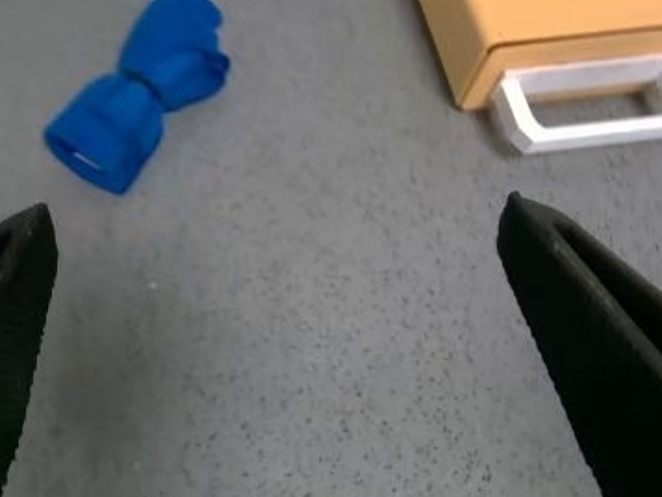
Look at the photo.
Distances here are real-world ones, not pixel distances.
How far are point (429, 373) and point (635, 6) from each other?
around 31.3 cm
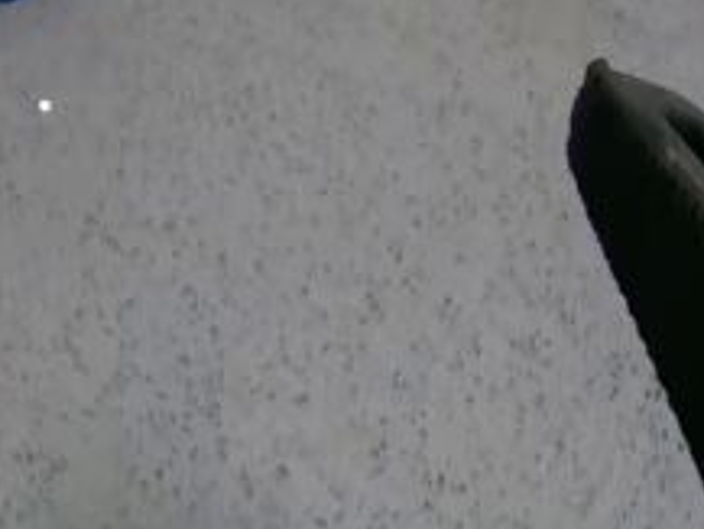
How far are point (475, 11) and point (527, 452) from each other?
around 23.1 cm
